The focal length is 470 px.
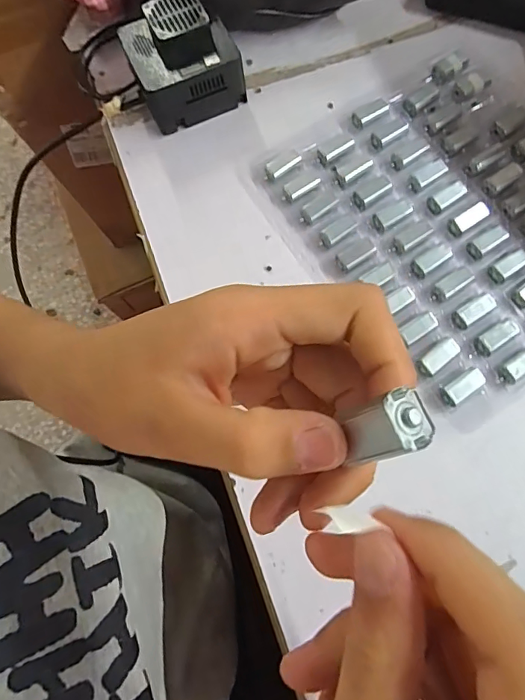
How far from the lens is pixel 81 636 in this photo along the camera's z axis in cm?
21.5

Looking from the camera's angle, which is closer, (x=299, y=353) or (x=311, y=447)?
(x=311, y=447)

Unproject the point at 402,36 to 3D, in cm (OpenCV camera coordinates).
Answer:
(12.4, -27.6, 40.2)

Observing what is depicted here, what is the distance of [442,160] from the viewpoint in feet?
1.139

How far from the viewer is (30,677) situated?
194mm

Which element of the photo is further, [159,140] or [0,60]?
[0,60]

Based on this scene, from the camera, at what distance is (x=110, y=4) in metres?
0.404

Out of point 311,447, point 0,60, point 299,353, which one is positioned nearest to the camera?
point 311,447

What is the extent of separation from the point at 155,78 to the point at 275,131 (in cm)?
9.6

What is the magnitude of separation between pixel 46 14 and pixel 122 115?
4.92 inches

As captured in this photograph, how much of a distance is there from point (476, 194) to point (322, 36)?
0.202m

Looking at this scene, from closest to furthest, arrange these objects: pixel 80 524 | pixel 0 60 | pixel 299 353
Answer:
pixel 299 353, pixel 80 524, pixel 0 60

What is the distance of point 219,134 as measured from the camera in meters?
0.386

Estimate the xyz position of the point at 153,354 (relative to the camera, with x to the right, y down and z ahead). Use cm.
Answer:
(-3.2, 0.1, 14.0)

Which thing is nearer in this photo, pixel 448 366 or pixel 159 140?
pixel 448 366

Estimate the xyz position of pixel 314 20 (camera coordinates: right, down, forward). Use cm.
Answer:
(4.7, -29.0, 40.6)

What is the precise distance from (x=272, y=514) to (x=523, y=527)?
224mm

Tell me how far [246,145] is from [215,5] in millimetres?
111

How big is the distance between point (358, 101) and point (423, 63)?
0.066 metres

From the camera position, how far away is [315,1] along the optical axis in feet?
1.256

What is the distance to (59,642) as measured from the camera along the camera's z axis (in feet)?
0.684

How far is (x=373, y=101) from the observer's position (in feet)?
1.214

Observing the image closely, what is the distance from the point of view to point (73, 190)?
2.000 ft
